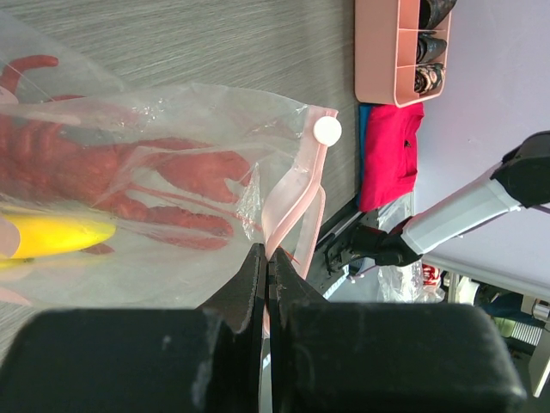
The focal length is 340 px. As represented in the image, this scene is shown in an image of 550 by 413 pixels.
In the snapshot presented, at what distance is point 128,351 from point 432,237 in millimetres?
590

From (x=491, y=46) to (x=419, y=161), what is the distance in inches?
11.60

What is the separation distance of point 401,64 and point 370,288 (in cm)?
51.8

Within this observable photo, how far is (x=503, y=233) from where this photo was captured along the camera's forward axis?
81.4cm

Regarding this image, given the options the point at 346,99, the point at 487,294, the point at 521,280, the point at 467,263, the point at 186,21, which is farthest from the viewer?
the point at 487,294

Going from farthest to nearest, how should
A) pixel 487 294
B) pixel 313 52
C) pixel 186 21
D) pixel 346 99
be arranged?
1. pixel 487 294
2. pixel 346 99
3. pixel 313 52
4. pixel 186 21

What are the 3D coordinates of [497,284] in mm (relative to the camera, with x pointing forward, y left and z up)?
(868, -576, -197)

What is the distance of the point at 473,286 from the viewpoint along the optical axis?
4.845 feet

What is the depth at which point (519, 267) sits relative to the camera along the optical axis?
0.826 metres

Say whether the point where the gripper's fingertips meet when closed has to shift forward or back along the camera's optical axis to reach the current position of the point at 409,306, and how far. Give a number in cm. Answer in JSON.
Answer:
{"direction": "back", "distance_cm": 11.5}

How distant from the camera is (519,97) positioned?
660mm

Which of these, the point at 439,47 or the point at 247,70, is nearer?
the point at 247,70

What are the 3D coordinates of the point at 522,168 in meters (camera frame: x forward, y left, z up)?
(0.404, -0.299, 0.049)

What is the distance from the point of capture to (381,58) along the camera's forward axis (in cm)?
55.1

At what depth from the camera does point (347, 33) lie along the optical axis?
56.3 centimetres

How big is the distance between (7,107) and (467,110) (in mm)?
797

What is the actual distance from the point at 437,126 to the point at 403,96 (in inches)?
8.68

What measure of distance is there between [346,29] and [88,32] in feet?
1.362

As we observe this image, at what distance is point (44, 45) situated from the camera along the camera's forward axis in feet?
0.889

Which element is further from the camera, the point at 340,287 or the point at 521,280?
the point at 521,280

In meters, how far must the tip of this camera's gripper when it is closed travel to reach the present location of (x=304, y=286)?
0.054

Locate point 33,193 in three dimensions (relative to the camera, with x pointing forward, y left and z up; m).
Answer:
(0.284, 0.206, 0.013)

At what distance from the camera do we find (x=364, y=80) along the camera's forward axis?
0.587m

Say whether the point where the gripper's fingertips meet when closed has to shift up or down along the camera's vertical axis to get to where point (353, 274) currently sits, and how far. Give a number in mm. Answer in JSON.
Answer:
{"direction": "down", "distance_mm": 128}

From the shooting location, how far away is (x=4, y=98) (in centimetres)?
26.2

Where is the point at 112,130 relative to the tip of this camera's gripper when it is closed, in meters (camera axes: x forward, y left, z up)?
(0.166, 0.150, 0.091)
